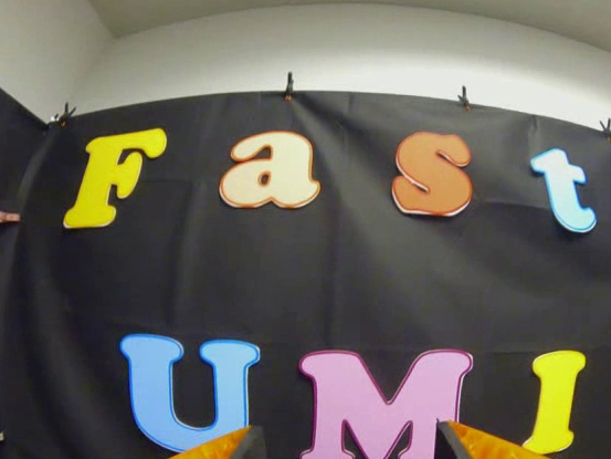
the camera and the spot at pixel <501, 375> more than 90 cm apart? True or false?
False.
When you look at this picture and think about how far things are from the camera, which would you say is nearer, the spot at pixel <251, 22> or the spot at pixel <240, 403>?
The spot at pixel <240, 403>.
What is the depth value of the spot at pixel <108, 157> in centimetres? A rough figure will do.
84 cm.
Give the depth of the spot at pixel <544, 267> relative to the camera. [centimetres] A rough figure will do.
66 cm.
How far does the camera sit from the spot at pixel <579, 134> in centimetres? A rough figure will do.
78 cm.
